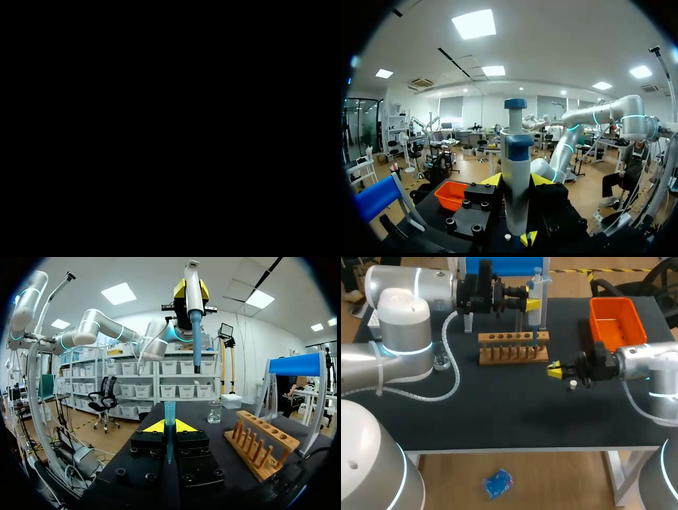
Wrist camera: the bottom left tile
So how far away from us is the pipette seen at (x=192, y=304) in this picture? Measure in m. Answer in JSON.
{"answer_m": 0.129}

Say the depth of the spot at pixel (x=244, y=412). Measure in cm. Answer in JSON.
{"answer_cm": 27.9}

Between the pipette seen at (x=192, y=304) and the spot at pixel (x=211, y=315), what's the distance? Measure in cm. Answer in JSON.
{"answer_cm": 282.5}

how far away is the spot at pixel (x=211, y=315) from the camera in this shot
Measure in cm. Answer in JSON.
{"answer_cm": 231.1}

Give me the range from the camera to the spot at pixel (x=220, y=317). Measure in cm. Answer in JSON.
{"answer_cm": 229.3}

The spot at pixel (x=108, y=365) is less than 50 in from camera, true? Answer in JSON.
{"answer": false}

